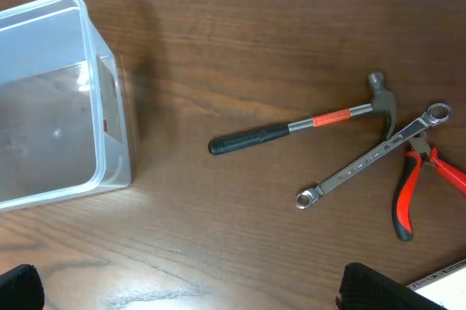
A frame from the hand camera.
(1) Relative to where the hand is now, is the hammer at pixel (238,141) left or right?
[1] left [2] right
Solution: 2
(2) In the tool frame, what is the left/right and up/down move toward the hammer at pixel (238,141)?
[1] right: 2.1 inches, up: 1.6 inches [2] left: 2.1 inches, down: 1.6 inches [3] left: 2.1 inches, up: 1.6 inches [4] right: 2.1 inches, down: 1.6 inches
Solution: 4
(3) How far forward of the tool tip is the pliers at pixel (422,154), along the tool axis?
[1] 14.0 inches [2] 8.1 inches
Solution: 2
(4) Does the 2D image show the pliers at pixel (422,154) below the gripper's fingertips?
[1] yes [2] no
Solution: 2
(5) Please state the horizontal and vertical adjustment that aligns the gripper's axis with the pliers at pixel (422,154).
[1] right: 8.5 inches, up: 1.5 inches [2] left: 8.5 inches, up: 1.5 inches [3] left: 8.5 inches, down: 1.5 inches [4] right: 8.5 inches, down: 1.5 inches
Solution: 4
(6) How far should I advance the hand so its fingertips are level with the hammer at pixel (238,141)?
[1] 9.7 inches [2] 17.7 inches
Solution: 1
